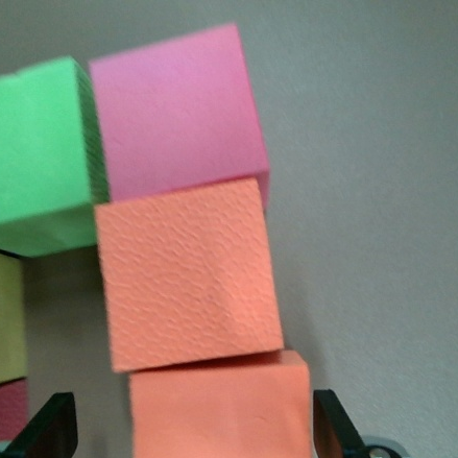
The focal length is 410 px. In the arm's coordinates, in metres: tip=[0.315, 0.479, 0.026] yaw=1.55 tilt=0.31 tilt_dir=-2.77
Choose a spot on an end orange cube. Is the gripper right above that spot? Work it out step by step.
End orange cube: at (220, 428)
Where the gripper would land: (196, 398)
Gap right in the image ≈ 0.014 m
Gap up in the image ≈ -0.003 m
Image right, in the arm's axes = (cos(yaw), sin(yaw)) = (cos(1.55), sin(1.55)) = (0.021, 1.000)
Image up, in the arm's axes = (-sin(yaw), cos(yaw)) = (-1.000, 0.021)
Move = gap right × image right + gap up × image up = 0.014 × (0.021, 1.000) + (-0.003) × (-1.000, 0.021) = (0.003, 0.014) m
New position = tip + move = (0.315, 0.479) + (0.003, 0.014) = (0.318, 0.493) m
Distance to move = √(0.003² + 0.014²) = 0.014 m
Lined up (within 0.02 m)? 0.014 < 0.02, so yes
